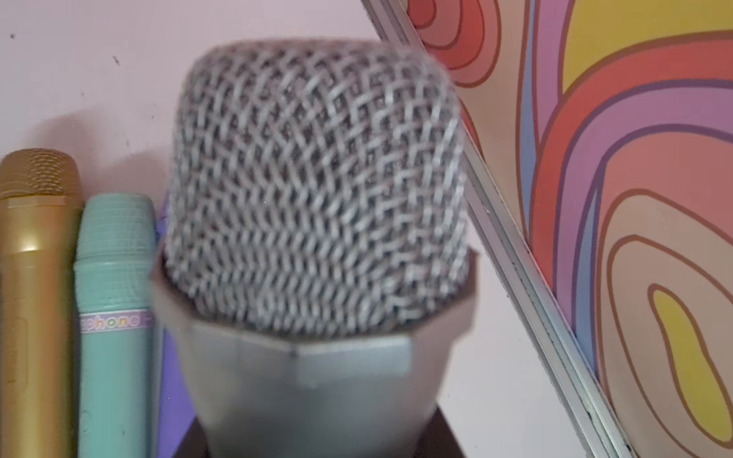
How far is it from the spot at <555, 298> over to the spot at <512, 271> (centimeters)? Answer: Approximately 6.1 centimeters
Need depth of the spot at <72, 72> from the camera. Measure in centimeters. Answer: Approximately 27.7 centimeters
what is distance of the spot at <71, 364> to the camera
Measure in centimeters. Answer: Approximately 22.9 centimeters
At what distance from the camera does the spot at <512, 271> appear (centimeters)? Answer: Approximately 36.7 centimeters
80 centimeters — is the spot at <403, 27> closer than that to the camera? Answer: Yes
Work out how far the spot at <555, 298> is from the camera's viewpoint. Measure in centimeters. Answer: Approximately 40.3 centimeters
